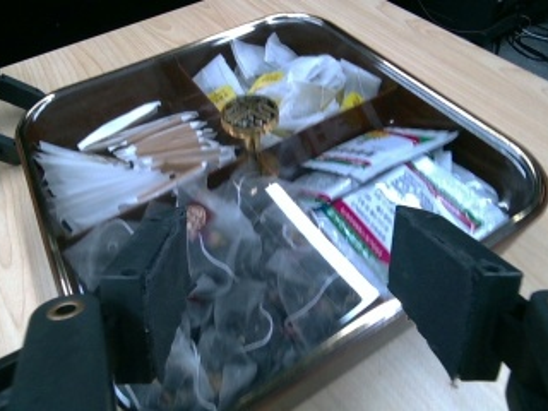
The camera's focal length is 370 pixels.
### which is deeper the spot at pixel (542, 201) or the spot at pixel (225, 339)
The spot at pixel (542, 201) is deeper.

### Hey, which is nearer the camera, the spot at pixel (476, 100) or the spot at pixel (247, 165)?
The spot at pixel (247, 165) is closest.

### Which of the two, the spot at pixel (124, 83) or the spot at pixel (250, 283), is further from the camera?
The spot at pixel (124, 83), I'd say.

